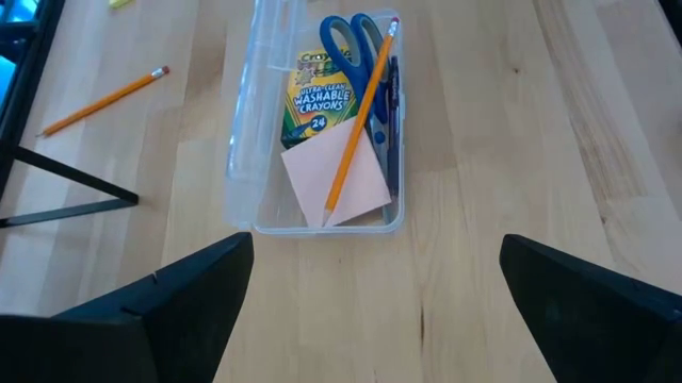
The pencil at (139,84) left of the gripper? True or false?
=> True
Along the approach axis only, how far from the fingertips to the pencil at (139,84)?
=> Approx. 34.4 cm
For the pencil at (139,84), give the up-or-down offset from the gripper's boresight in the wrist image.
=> 3.9 cm up
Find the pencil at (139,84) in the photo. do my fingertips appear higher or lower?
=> Lower
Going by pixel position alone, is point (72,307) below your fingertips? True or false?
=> True
